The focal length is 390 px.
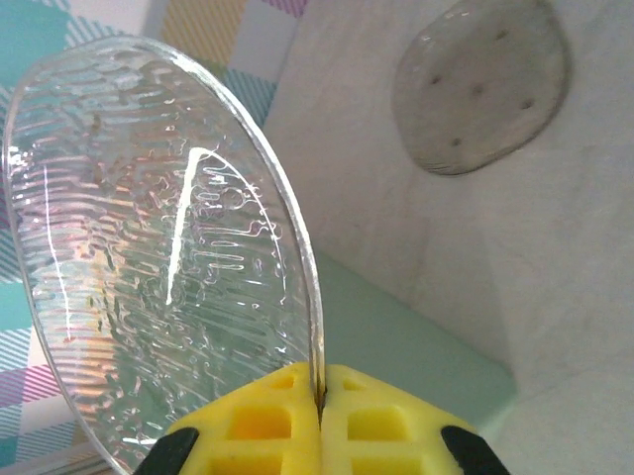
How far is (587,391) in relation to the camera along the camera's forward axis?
0.27 m

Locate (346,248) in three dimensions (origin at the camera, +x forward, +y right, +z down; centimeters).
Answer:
(44.3, 3.8, 1.1)

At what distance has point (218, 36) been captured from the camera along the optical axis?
18.72 inches

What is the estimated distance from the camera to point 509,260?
12.19 inches

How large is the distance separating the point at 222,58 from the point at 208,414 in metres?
0.51

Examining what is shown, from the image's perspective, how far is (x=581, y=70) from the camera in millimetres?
274

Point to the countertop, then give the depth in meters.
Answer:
(554, 247), 0.286 meters

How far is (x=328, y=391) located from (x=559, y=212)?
27.9 cm

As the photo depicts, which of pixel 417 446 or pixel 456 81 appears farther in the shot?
pixel 456 81

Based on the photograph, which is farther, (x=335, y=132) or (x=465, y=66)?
(x=335, y=132)

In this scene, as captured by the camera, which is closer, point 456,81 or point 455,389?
point 455,389

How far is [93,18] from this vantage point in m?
0.40

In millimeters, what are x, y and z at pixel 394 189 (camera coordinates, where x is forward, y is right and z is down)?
(394, 83, -50)

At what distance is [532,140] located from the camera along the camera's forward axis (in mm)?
298

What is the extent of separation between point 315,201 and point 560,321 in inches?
11.38

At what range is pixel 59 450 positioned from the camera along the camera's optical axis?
76.6cm

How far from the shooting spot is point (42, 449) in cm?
73.6

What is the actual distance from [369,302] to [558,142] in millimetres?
215

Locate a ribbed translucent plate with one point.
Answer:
(159,247)
